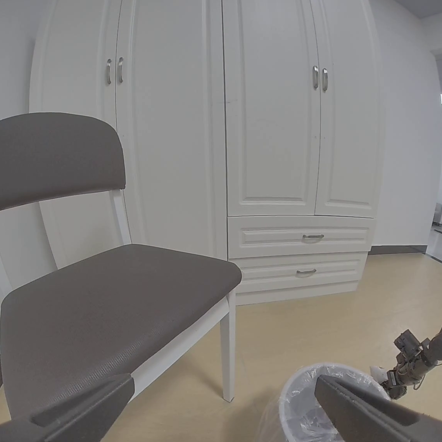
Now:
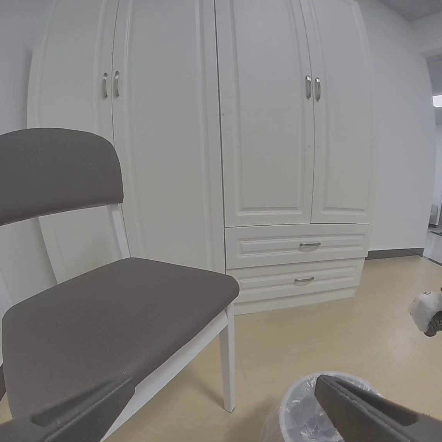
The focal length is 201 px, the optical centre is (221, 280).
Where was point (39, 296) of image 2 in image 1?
[39, 281]
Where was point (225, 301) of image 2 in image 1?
[226, 288]
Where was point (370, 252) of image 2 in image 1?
[373, 247]
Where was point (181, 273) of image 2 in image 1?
[182, 259]
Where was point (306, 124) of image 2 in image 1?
[313, 114]
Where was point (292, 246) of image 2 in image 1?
[295, 237]
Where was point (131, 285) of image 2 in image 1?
[132, 270]
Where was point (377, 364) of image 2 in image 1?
[376, 359]
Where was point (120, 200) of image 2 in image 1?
[122, 186]
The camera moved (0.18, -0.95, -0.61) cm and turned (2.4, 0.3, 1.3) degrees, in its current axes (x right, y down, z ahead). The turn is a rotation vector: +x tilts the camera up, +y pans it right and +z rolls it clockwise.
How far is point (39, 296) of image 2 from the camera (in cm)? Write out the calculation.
In image 1: (39, 281)
Lens distortion: too large to triangulate
Depth: about 33.6 cm
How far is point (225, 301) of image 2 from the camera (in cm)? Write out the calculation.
In image 1: (226, 288)
Lens distortion: small
Without the rotation = (226, 288) rotated by (-2.4, -0.3, -1.3) degrees = (225, 296)
Parallax in y = 296 - 301 = -5 px, too small to triangulate
Depth: about 33.0 cm
